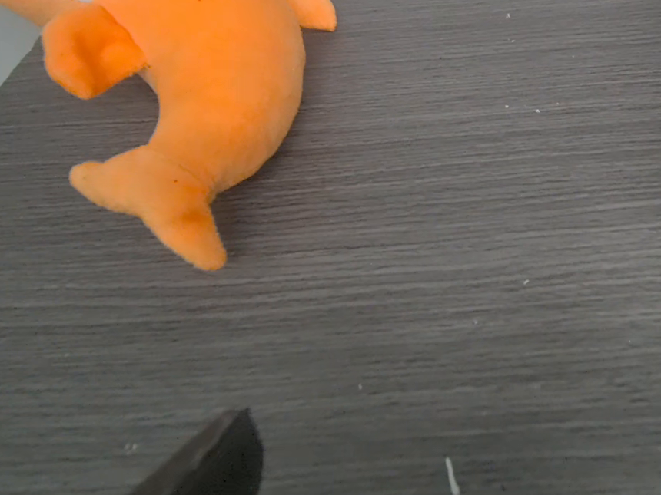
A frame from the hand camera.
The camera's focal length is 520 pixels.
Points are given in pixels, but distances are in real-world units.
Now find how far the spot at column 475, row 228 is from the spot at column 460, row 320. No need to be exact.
4 cm

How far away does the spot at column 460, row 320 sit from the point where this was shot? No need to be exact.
18 cm

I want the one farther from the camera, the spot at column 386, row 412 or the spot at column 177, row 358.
The spot at column 177, row 358

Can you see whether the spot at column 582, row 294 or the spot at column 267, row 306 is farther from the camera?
The spot at column 267, row 306

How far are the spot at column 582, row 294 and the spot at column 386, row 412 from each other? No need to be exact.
8 cm

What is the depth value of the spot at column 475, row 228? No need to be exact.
20 cm

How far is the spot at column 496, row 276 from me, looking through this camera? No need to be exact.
19 cm

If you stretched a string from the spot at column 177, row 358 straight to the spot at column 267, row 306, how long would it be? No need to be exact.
3 cm

